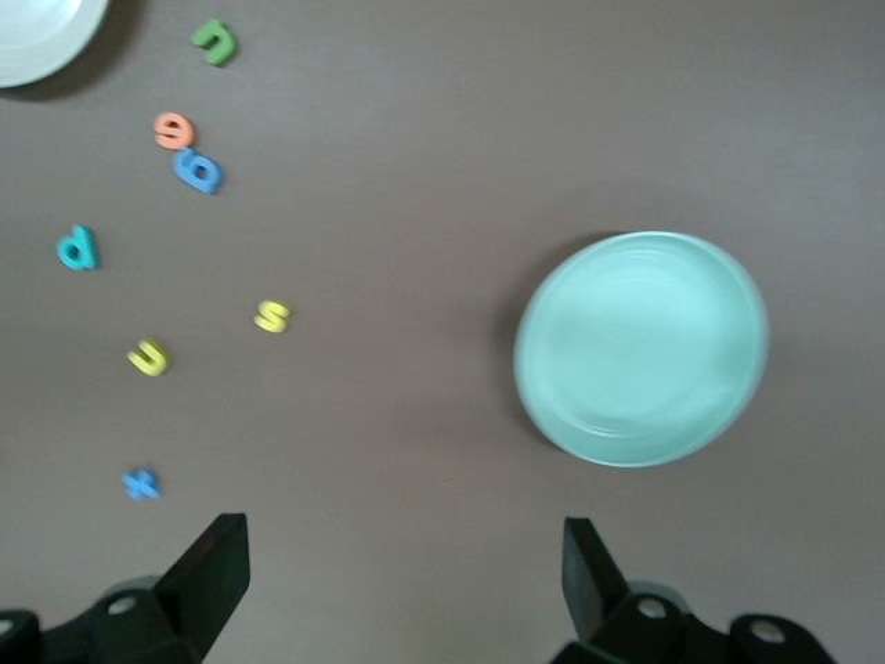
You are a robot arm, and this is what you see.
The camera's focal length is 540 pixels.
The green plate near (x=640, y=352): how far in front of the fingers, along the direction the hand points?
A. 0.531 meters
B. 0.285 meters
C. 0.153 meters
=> B
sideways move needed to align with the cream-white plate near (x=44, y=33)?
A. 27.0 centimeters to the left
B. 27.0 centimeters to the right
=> A
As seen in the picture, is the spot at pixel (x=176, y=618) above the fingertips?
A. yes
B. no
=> B
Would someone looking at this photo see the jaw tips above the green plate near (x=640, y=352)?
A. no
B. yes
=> A
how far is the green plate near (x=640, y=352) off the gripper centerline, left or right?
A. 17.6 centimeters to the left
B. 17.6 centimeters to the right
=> B
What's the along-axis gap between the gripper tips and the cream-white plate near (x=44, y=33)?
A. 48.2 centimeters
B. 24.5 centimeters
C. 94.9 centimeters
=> B
